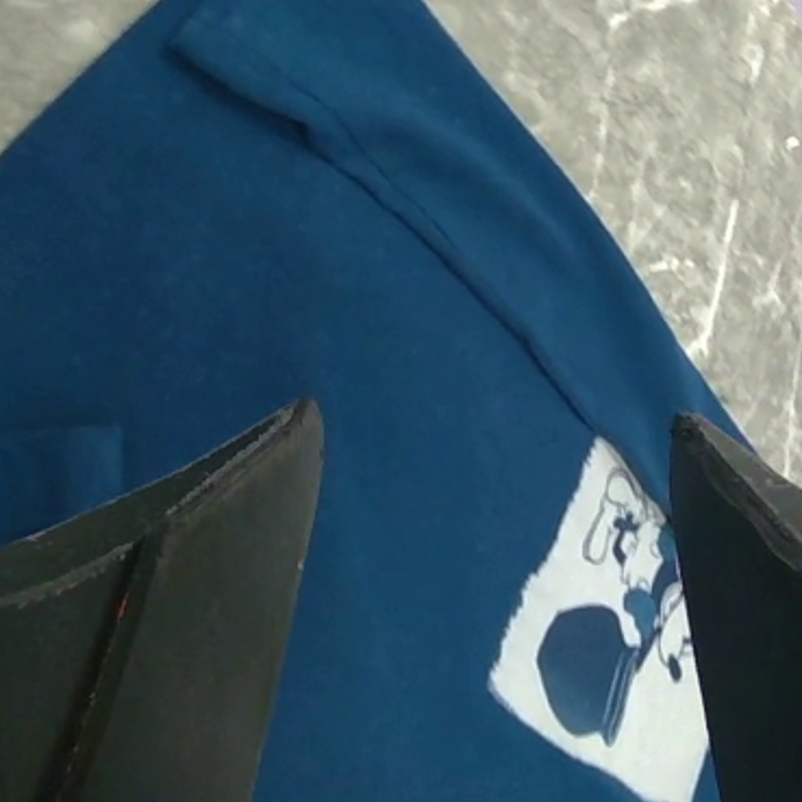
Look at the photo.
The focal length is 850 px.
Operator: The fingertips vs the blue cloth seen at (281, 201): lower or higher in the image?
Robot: The fingertips are lower in the image.
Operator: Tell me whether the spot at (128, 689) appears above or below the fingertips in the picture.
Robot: The spot at (128, 689) appears below the fingertips in the picture.
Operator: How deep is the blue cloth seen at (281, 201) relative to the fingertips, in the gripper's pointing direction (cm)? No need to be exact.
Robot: The blue cloth seen at (281, 201) is 14 centimetres ahead.
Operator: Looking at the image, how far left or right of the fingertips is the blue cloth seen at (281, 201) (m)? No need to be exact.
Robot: Something like 0.08 metres to the left.
